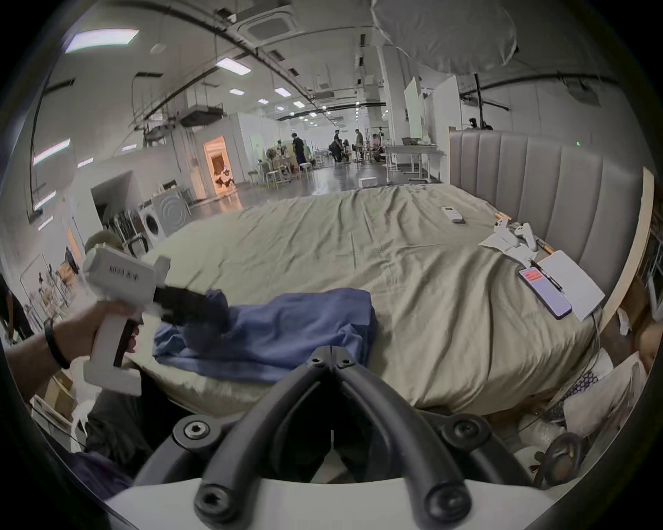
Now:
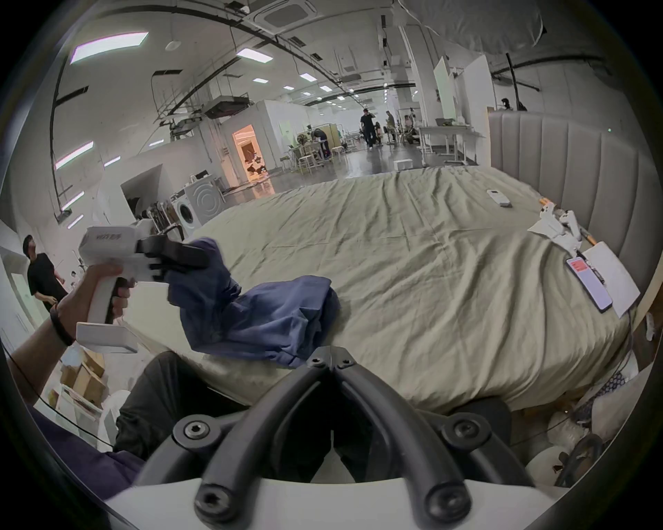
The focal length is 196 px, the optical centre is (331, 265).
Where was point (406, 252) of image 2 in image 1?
[352, 269]
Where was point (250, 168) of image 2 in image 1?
[218, 180]
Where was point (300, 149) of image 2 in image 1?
[269, 164]
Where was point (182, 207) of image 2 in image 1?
[149, 217]
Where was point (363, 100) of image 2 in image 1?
[334, 117]
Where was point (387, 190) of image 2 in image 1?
[343, 209]
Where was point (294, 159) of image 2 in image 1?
[262, 173]
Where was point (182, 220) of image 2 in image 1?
[147, 231]
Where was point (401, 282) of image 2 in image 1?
hidden
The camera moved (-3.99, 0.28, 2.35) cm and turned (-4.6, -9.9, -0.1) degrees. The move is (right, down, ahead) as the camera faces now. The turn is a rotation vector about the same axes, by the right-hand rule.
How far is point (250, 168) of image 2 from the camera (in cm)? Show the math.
Match in image 1: (218, 180)
Lens distortion: too large to triangulate
Estimated depth ≈ 682.1 cm
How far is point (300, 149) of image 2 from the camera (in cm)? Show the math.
Match in image 1: (269, 164)
Lens distortion: too large to triangulate
Estimated depth ≈ 567.1 cm
